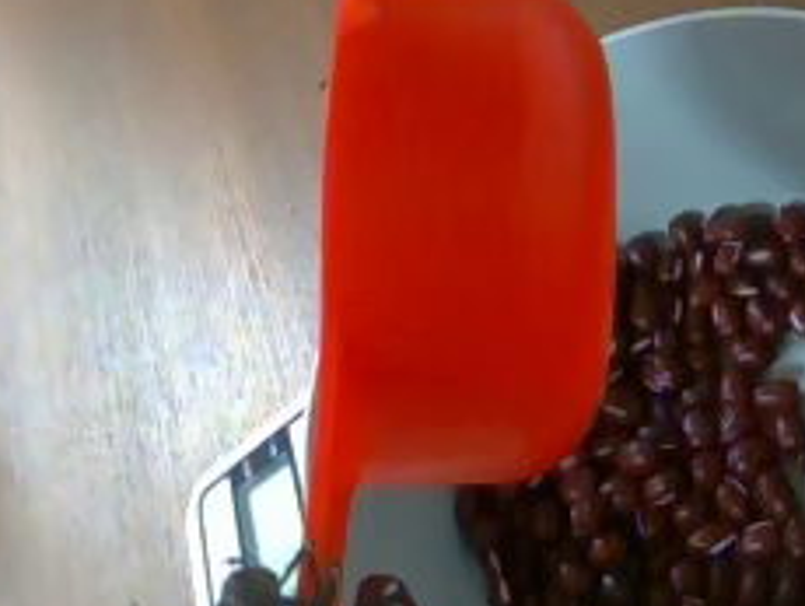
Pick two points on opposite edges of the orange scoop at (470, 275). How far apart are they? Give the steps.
True span ≈ 2.6 cm
Edges: (323, 269), (613, 282)
Span in pixels = sqrt((613 - 323)^2 + (282 - 269)^2) = 290 px
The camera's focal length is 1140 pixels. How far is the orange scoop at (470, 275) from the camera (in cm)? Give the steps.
Depth = focal length * true span / span in pixels = 1140 * 2.6 / 290 = 10.2 cm
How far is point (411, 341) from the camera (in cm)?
9.8
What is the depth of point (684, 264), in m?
0.212
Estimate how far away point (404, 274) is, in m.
0.097
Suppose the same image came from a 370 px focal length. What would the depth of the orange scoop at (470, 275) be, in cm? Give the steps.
Depth = focal length * true span / span in pixels = 370 * 2.6 / 290 = 3.3 cm
